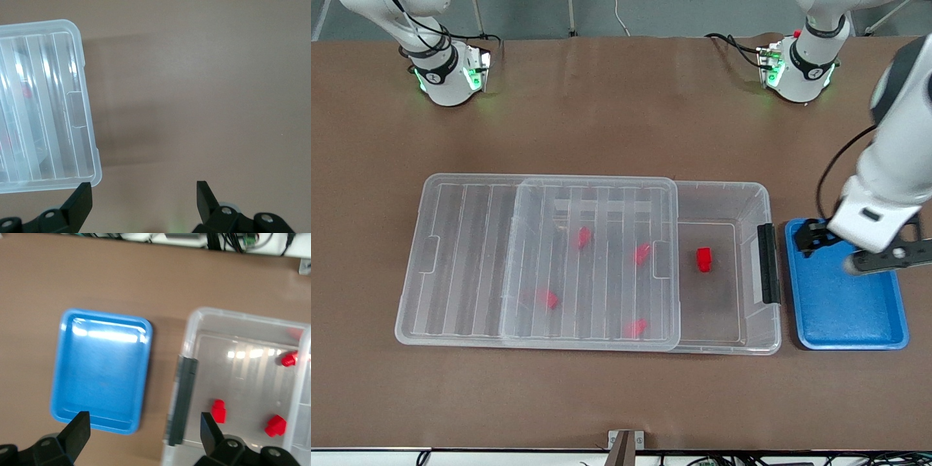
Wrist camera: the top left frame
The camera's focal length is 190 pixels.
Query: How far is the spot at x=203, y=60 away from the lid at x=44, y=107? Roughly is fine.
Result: 470 millimeters
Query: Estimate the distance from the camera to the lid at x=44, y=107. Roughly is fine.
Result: 485 millimeters
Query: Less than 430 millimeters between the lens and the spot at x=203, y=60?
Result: no
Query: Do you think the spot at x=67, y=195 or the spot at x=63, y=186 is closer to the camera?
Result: the spot at x=63, y=186
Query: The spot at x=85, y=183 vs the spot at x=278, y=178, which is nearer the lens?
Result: the spot at x=85, y=183
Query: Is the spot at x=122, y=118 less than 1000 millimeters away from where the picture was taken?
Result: yes
